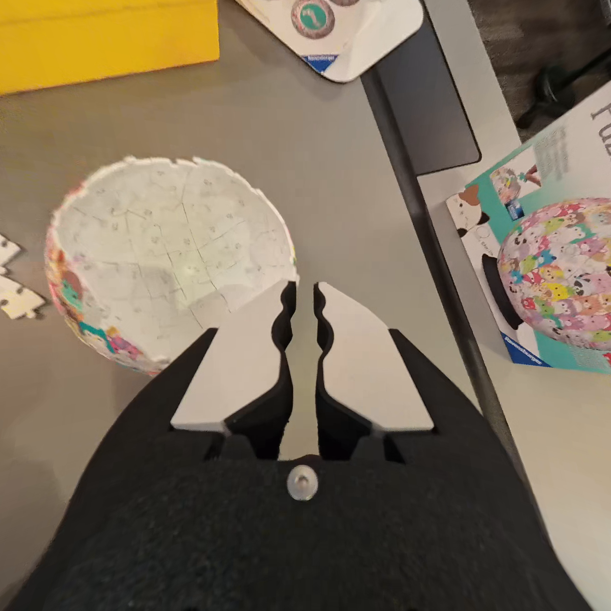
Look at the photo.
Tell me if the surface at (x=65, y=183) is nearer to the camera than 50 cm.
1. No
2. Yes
2

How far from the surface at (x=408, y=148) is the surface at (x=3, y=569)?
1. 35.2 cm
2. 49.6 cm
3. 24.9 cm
2

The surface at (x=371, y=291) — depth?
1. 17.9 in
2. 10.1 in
2

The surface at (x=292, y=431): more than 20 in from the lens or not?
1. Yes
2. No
2

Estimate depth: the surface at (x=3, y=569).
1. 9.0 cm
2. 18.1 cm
2

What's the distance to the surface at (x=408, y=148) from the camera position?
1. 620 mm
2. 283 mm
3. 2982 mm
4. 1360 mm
2

